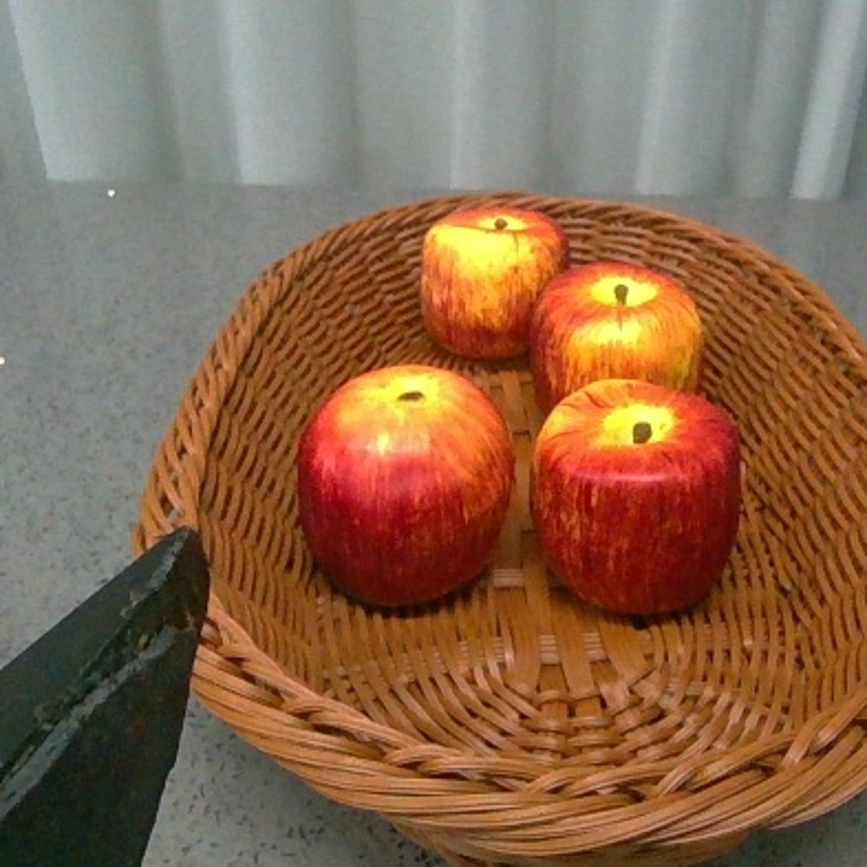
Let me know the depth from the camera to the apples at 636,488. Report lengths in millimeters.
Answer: 248 mm
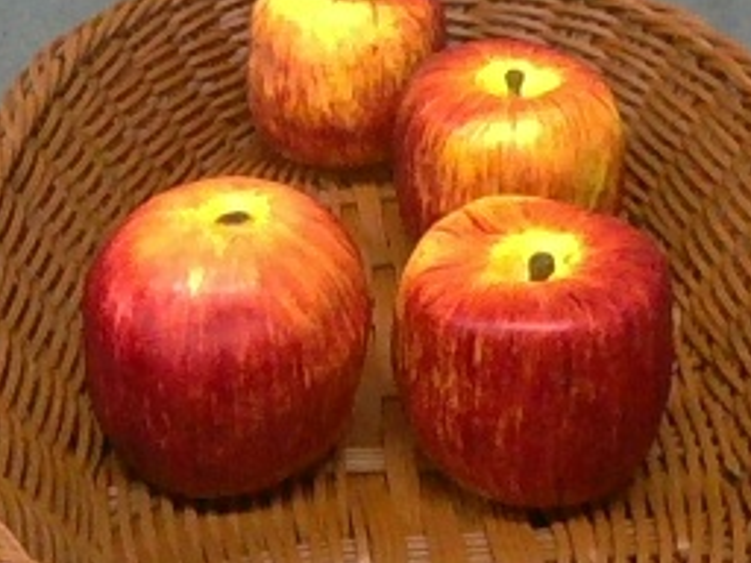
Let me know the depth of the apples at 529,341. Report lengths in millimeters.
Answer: 246 mm
